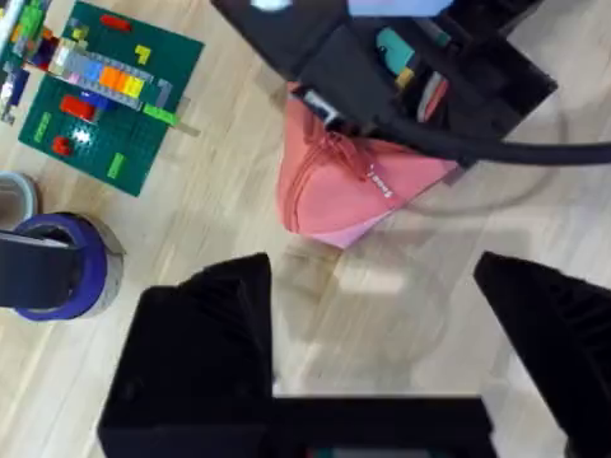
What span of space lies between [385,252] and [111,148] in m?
0.280

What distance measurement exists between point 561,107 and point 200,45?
31.3 centimetres

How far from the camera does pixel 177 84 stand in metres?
0.438

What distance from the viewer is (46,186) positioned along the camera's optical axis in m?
0.460

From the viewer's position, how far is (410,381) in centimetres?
37.3

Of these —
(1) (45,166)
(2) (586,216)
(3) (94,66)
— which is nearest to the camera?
(2) (586,216)

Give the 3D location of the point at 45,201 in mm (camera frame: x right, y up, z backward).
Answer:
(-268, 28, -458)

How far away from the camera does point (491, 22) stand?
0.276 m

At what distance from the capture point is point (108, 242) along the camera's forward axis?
41.8 cm

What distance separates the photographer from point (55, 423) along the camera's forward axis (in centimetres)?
43.2

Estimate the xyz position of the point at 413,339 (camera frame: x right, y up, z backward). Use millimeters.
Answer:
(85, -88, -376)

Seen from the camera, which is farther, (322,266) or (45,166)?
(45,166)

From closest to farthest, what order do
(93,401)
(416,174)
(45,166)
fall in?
(416,174) → (93,401) → (45,166)

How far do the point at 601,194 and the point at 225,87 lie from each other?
31.8 centimetres

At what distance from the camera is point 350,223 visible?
35.5 centimetres

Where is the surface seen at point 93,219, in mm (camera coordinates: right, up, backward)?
(-203, 9, -429)

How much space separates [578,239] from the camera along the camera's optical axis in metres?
0.361

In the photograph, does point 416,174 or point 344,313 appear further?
point 344,313

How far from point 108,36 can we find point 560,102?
0.414 metres

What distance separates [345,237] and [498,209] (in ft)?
0.392

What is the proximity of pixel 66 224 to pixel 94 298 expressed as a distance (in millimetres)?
70

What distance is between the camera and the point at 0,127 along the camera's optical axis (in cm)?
47.8

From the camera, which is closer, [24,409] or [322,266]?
[322,266]
